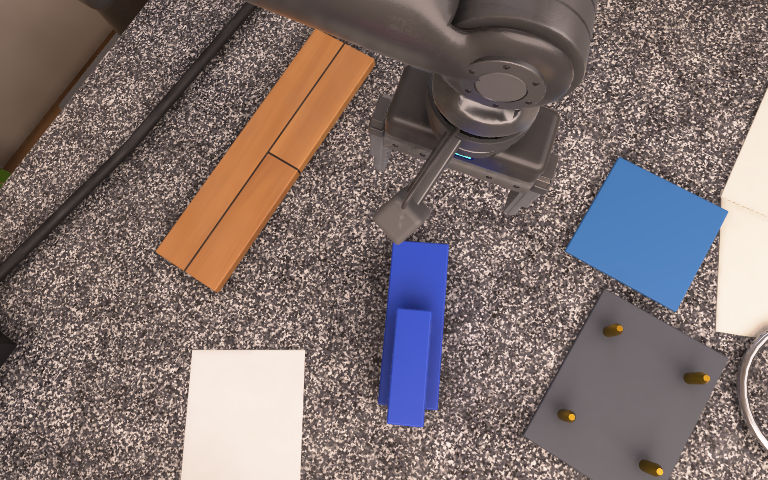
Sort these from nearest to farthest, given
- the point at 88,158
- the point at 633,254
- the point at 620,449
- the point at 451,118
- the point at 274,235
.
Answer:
the point at 451,118 < the point at 620,449 < the point at 633,254 < the point at 274,235 < the point at 88,158

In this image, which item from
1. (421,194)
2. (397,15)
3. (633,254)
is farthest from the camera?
(633,254)

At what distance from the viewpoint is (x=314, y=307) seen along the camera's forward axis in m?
0.631

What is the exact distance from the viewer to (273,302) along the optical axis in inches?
25.08

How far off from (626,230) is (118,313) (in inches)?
23.10

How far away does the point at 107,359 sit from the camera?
63.8 centimetres

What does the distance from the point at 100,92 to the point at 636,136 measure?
0.672 meters

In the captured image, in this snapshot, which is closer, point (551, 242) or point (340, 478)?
point (340, 478)

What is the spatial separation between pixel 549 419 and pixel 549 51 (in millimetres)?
441

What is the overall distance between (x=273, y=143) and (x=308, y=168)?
0.051 meters

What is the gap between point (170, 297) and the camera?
2.131ft

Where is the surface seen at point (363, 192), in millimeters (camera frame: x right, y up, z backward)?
(-24, 56, -660)

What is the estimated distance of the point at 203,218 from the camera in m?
0.655

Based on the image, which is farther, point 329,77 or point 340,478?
point 329,77

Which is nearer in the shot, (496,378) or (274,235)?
(496,378)

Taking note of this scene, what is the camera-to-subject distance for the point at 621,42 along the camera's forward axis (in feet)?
2.225

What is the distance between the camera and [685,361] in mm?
577

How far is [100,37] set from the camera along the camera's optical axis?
1.617 metres

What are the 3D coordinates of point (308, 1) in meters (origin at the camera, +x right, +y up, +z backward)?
(-0.032, 0.102, -0.239)

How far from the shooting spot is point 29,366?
0.644 m

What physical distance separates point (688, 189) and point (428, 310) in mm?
328

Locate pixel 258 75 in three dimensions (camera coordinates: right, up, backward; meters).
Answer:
(-0.160, 0.210, -0.712)

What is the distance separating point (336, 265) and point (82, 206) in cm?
32.9
